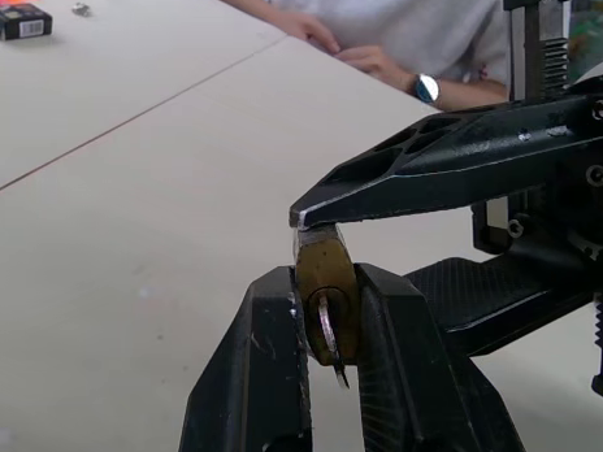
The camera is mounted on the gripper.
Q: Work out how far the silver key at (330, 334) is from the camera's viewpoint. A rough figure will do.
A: Looks like 9 centimetres.
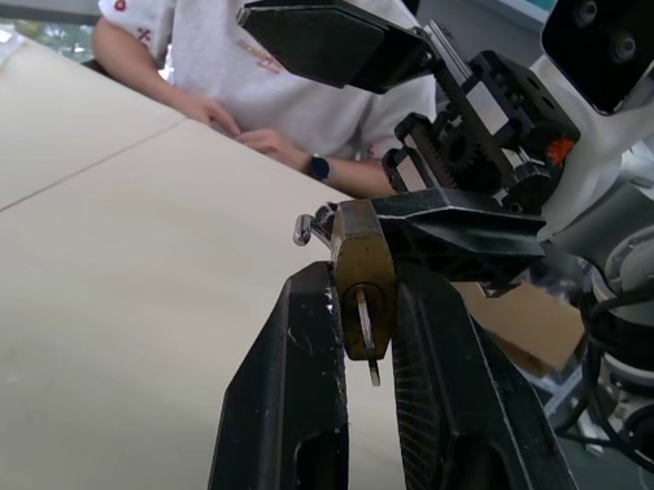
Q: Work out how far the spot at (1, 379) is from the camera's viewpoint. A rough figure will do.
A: Looks like 23 centimetres.
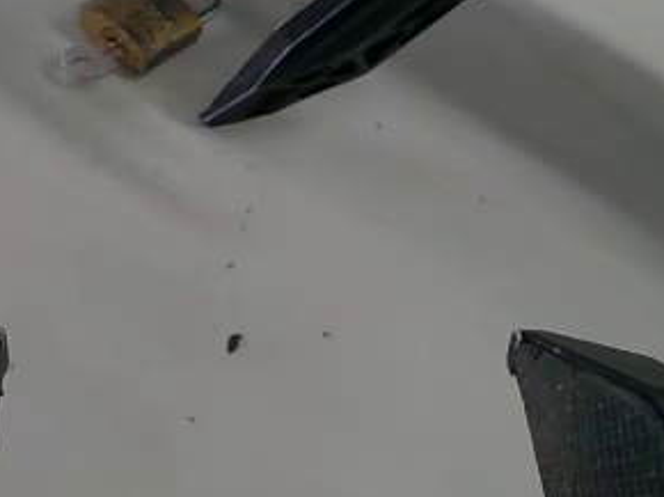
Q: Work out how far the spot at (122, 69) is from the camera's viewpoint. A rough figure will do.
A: Looks like 21 centimetres.
